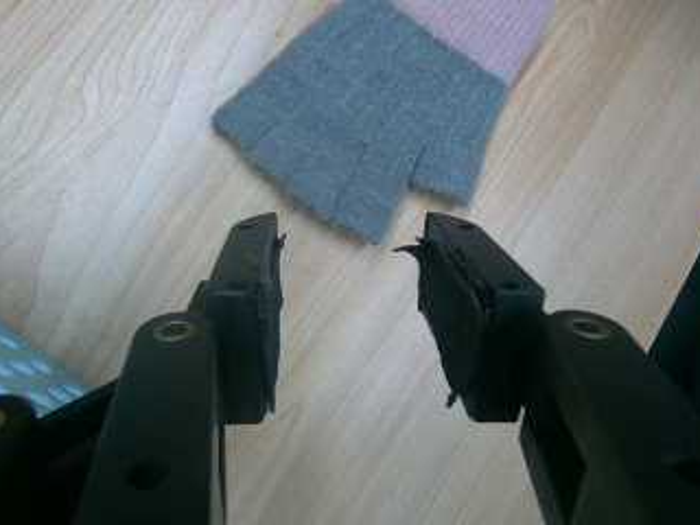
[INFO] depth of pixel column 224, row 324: 79 millimetres
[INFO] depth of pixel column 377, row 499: 200 millimetres
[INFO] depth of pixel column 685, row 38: 273 millimetres
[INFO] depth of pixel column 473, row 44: 244 millimetres
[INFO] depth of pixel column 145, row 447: 53 millimetres
